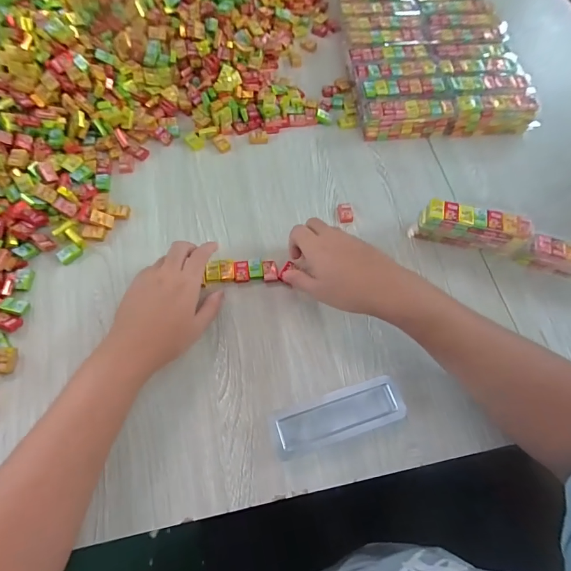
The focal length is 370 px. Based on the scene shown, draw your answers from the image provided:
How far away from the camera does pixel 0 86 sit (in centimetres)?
49.9

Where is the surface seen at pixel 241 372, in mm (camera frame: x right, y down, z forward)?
(-49, 96, 412)

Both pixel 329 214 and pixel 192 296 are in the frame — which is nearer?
pixel 192 296

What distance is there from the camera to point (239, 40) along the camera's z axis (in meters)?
0.586

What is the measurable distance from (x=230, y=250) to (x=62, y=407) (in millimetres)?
252

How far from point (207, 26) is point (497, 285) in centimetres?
57.8

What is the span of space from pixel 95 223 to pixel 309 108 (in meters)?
0.359

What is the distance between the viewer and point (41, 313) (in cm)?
43.0

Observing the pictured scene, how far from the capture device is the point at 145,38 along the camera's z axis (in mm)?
592

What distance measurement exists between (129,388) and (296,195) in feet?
1.068

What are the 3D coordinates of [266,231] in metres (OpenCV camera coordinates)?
(-0.026, -0.071, 0.490)

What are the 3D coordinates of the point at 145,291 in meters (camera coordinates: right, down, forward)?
(-0.139, 0.006, 0.368)

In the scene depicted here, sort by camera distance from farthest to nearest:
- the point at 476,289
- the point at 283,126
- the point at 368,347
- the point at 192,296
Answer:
the point at 283,126 → the point at 476,289 → the point at 368,347 → the point at 192,296

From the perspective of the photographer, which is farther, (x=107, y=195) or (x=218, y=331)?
(x=107, y=195)

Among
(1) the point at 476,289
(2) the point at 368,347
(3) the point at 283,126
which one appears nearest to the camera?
(2) the point at 368,347

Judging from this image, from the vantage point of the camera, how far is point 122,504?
0.354 meters

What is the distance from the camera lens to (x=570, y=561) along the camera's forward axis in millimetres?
282

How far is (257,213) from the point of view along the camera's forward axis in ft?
1.646

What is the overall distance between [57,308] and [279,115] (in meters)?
0.404

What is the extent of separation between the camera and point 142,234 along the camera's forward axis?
480mm

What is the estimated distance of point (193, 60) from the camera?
0.580 meters

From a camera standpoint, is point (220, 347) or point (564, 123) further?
point (564, 123)

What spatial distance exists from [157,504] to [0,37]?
667 millimetres
